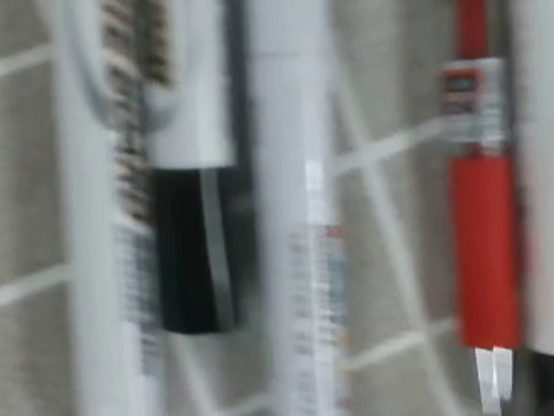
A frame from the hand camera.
Input: How far is the red pen at (477, 154) from where the picture was taken? No need to be exact.
Output: In this image, the depth of the red pen at (477, 154) is roughly 0.20 metres.
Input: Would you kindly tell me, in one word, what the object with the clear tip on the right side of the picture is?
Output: Pen
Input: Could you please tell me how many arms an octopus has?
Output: An octopus has eight arms.
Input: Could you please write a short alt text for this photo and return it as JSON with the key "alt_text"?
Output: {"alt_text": "Blurry close-up of several pens or markers lying on a grey surface with pale lines."}
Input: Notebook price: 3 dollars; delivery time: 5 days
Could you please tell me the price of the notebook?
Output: 3 dollars
Input: Find out if the point at (196, 103) is farther than 0.29 metres from the camera
Output: No
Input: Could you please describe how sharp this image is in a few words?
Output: Quite blurry, with visible motion blur
